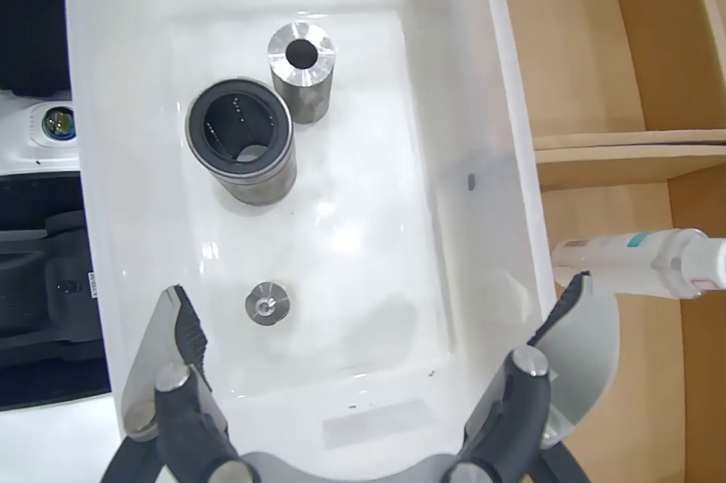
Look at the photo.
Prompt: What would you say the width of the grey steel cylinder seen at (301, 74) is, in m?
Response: About 0.034 meters across.

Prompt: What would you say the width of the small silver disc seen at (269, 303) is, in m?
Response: About 0.025 meters across.

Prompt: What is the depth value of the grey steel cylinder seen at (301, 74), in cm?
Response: Maybe 18.1 centimeters.

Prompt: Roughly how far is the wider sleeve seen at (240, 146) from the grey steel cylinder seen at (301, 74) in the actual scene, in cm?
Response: approx 6.4 centimeters

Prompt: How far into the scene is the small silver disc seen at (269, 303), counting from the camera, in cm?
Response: It's about 18.7 centimeters away.

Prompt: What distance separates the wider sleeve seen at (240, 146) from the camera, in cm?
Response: Somewhere near 21.3 centimeters.

